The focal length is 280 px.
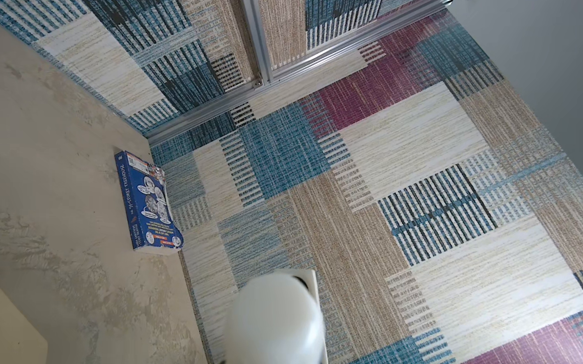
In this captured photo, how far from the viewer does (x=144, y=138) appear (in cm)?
73.4

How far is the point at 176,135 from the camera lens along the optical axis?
79.6 centimetres

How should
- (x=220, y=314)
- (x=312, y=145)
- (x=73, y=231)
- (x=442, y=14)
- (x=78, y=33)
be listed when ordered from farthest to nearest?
1. (x=442, y=14)
2. (x=312, y=145)
3. (x=220, y=314)
4. (x=78, y=33)
5. (x=73, y=231)

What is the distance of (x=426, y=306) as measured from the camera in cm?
64.0

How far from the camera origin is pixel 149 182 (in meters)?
0.58

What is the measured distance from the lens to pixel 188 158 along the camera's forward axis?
777mm

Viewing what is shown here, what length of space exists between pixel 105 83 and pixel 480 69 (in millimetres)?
927

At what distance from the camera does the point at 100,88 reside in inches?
22.93

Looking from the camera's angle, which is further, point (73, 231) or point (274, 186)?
point (274, 186)

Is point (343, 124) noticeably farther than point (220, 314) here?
Yes

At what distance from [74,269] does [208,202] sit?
1.347 ft

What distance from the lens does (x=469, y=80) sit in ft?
2.50

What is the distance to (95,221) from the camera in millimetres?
412

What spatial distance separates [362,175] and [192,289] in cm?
51.4

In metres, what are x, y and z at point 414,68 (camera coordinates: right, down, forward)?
(0.332, -0.291, 0.787)

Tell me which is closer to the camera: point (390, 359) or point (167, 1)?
point (167, 1)

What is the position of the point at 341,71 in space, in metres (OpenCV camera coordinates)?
(0.138, -0.297, 0.806)

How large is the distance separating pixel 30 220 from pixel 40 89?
22.2 centimetres

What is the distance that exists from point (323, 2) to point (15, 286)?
72.8 centimetres

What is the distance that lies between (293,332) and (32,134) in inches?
18.63

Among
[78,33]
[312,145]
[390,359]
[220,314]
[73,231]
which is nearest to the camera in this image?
[73,231]

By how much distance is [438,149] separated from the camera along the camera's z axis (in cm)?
72.3

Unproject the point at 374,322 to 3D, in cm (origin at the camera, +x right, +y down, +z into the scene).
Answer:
(18.3, 29.9, 63.8)
